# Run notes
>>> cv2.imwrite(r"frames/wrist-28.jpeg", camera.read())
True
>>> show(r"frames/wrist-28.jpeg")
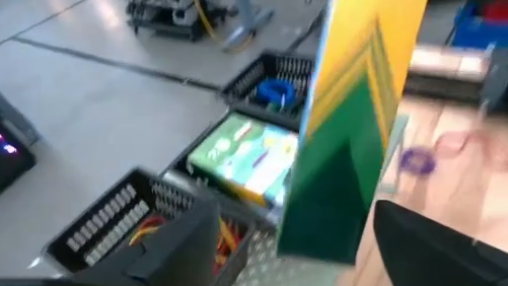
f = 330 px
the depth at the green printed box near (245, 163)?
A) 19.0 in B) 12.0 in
B) 12.0 in
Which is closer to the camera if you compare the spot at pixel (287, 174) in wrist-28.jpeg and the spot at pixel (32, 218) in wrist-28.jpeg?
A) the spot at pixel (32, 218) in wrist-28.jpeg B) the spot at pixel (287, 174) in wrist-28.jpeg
B) the spot at pixel (287, 174) in wrist-28.jpeg
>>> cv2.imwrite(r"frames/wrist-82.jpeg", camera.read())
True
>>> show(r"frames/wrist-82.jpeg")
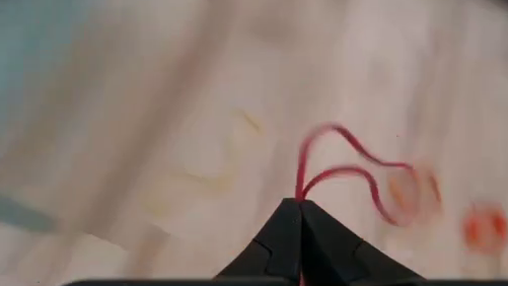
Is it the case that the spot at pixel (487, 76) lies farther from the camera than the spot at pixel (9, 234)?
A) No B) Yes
B) Yes
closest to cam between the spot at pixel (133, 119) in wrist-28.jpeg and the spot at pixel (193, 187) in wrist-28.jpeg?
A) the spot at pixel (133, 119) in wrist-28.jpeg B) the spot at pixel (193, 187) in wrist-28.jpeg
B) the spot at pixel (193, 187) in wrist-28.jpeg
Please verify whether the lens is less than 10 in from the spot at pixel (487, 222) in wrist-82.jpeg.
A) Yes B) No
B) No
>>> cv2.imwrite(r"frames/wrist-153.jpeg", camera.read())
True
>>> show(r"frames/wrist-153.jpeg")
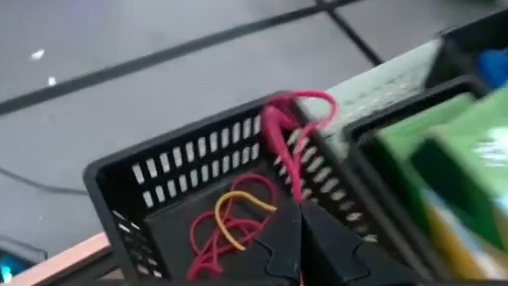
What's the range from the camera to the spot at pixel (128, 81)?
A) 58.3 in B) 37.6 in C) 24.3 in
A) 58.3 in
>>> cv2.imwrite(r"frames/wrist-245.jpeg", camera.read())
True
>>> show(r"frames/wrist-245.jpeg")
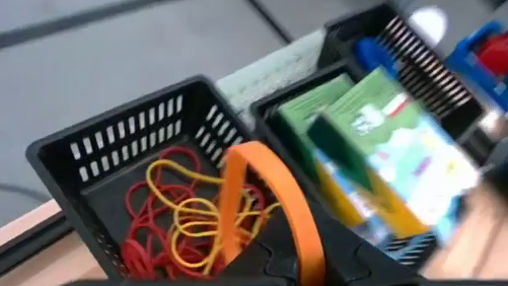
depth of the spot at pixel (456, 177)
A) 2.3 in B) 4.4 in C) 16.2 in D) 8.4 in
D) 8.4 in
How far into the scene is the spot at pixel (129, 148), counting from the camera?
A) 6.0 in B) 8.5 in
B) 8.5 in
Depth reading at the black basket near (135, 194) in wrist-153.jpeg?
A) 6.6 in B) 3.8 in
A) 6.6 in
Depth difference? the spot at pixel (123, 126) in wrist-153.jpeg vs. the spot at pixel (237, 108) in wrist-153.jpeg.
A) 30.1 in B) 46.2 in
B) 46.2 in
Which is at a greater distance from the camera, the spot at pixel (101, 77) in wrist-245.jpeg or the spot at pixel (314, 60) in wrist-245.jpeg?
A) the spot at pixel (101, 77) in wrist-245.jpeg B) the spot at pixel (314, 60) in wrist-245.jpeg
A) the spot at pixel (101, 77) in wrist-245.jpeg
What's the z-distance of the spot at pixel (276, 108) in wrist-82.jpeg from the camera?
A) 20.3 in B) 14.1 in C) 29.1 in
B) 14.1 in
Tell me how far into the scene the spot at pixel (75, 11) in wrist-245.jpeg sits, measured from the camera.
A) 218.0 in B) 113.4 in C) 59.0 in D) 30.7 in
C) 59.0 in
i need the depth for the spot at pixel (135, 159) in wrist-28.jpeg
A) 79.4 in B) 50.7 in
A) 79.4 in
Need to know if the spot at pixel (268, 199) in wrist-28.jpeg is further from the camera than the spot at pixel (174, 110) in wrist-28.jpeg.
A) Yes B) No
B) No
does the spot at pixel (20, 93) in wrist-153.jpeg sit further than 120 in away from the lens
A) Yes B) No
B) No
